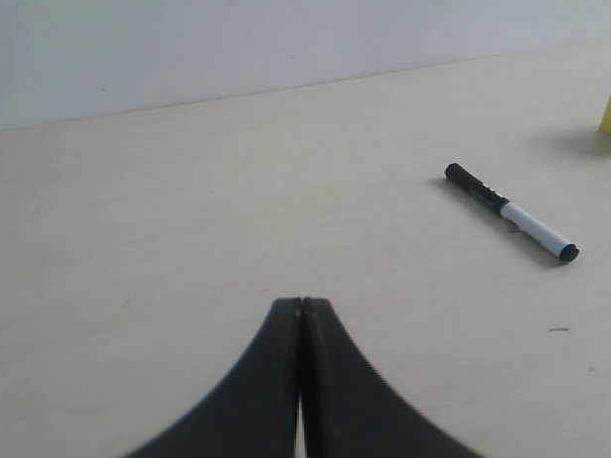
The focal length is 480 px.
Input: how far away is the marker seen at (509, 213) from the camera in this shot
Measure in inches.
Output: 16.2 in.
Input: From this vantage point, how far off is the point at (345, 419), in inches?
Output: 2.8 in.
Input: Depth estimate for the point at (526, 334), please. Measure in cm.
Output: 33.0 cm.
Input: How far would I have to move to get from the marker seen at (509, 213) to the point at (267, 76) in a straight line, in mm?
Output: 389 mm.
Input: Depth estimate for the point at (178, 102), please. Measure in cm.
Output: 64.7 cm.
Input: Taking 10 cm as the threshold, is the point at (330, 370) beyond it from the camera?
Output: No.
